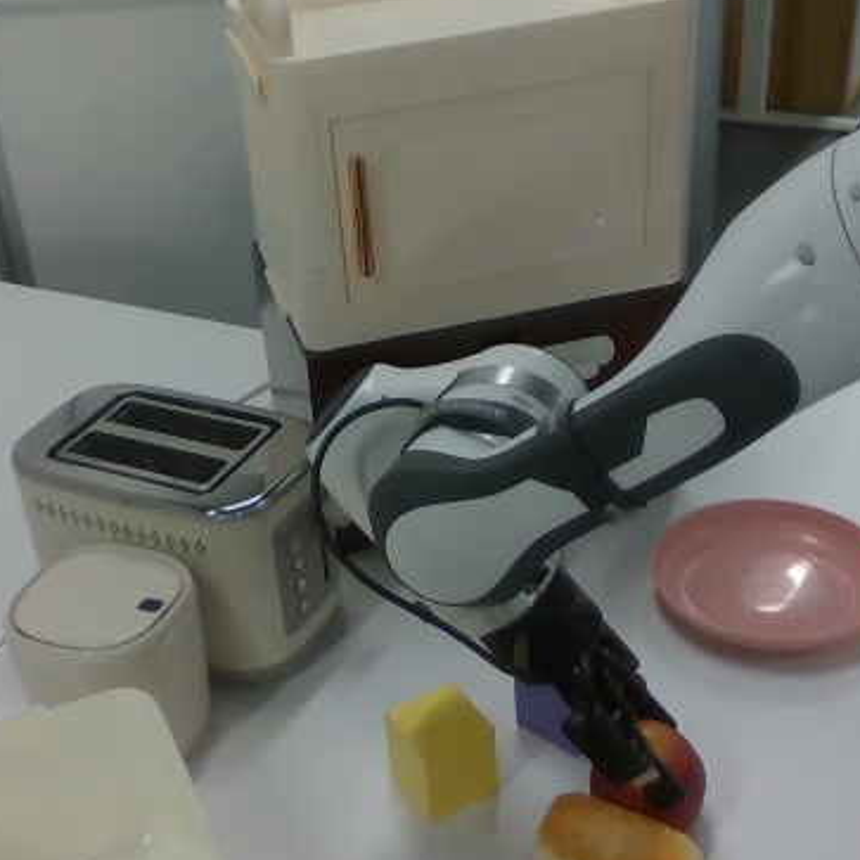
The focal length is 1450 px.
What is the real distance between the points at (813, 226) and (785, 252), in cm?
1.7
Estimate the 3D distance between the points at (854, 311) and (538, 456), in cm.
16.8
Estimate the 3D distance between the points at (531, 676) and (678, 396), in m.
0.306
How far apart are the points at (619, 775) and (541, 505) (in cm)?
26.8
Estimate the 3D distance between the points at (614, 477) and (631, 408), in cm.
4.0
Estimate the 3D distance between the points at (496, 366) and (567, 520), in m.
0.134
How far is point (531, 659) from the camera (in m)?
0.940
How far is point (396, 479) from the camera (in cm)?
79.1
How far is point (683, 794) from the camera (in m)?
0.963
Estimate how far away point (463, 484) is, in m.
0.767
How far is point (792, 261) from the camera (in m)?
0.683
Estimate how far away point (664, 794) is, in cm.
95.8
